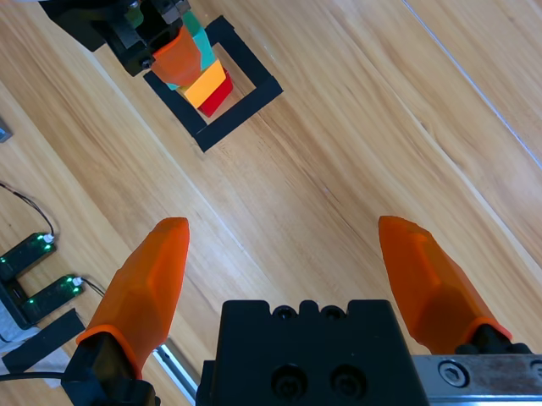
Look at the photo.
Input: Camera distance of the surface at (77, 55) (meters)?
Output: About 0.340 m.
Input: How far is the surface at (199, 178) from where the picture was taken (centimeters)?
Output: About 33.5 cm.
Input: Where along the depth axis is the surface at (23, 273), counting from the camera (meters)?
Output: About 0.332 m.
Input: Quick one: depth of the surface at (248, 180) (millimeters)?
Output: About 334 mm.
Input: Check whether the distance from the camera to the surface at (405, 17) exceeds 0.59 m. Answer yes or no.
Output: No.
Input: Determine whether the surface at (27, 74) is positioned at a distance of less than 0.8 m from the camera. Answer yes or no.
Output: Yes.
